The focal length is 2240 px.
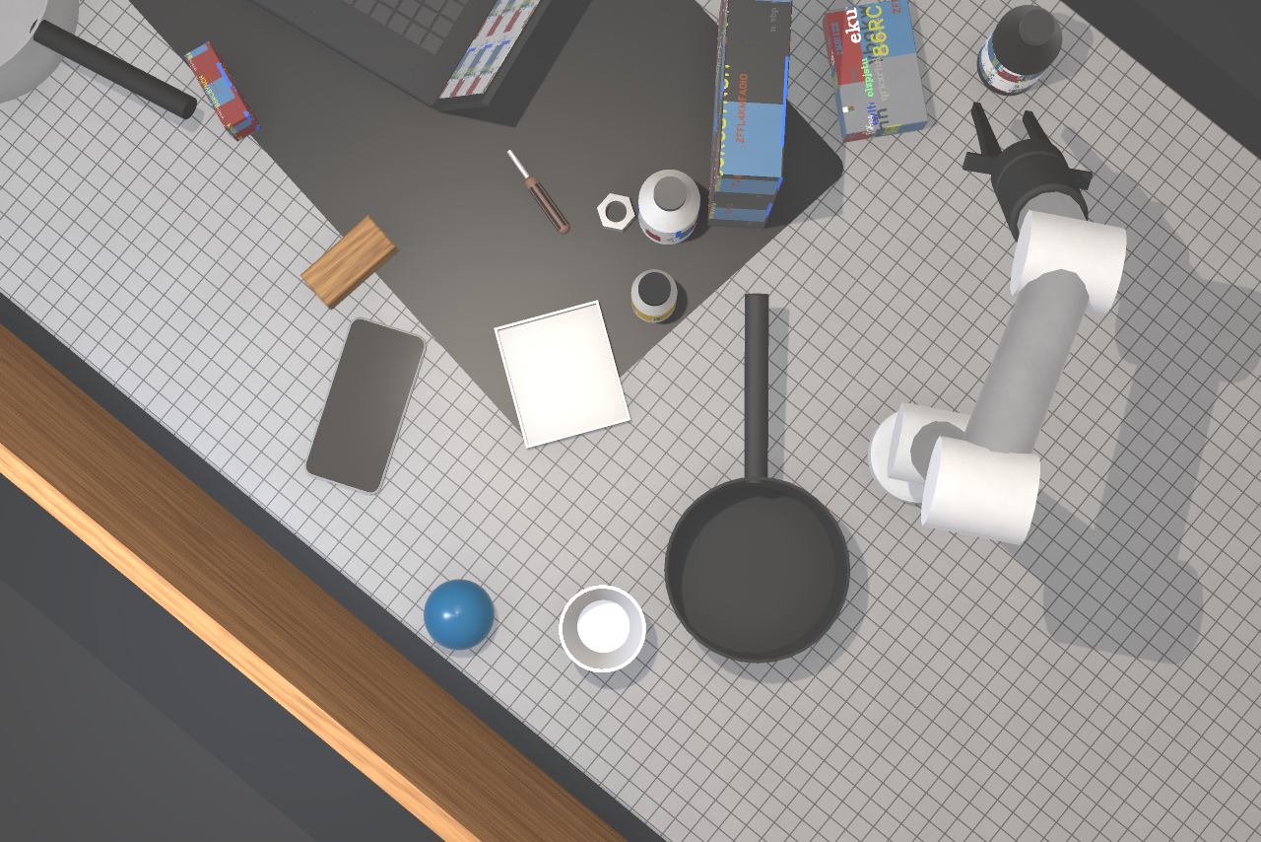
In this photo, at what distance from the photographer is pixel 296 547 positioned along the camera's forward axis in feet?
9.29

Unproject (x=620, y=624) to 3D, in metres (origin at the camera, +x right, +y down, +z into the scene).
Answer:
(-0.010, 0.194, 2.128)

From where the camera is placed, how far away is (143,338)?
84.64 inches

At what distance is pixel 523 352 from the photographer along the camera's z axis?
2145 mm

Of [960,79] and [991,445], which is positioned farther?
[960,79]

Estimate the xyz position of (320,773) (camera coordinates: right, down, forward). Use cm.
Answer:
(-39.0, 44.3, 281.3)

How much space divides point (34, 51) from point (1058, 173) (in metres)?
0.95

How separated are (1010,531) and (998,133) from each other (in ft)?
2.05

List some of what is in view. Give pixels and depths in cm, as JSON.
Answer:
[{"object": "box", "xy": [749, 111], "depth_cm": 187.2}]

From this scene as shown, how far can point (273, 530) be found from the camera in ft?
9.29

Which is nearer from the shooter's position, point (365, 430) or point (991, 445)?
point (991, 445)

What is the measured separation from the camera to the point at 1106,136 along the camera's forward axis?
216.1 cm

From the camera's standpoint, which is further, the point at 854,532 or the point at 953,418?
the point at 854,532

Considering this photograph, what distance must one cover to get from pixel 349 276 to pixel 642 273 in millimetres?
280

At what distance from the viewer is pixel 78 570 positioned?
2829mm

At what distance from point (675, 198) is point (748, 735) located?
0.52 m

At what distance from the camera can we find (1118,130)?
2.16 metres

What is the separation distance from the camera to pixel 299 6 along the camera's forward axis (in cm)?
215.7
